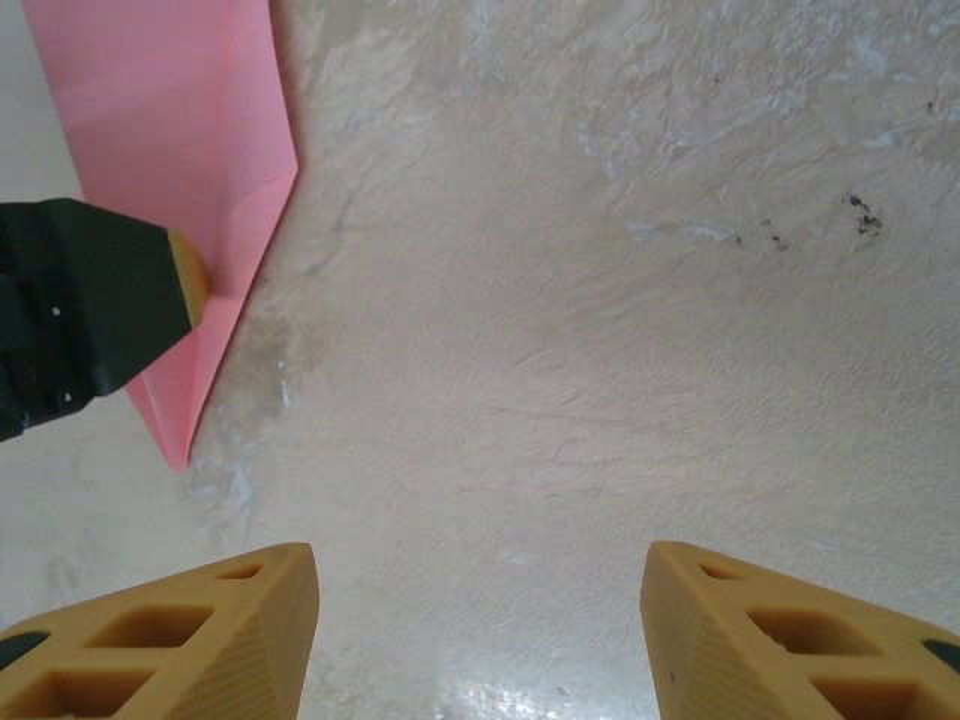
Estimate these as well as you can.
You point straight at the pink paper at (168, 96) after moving 13.9 cm left and 5.9 cm up.
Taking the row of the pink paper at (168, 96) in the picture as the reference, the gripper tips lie below it.
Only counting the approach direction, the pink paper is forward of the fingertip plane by 21.1 cm.
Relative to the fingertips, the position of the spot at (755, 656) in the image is lower.
